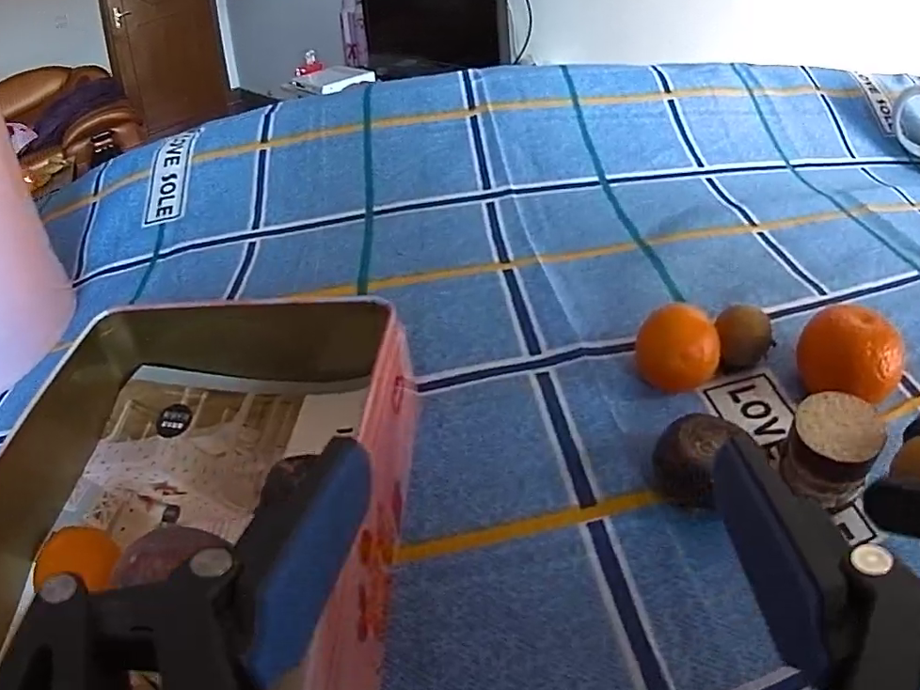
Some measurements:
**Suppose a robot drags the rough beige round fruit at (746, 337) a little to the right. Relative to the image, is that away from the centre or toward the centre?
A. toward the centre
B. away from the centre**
B. away from the centre

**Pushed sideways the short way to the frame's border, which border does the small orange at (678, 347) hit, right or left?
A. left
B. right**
B. right

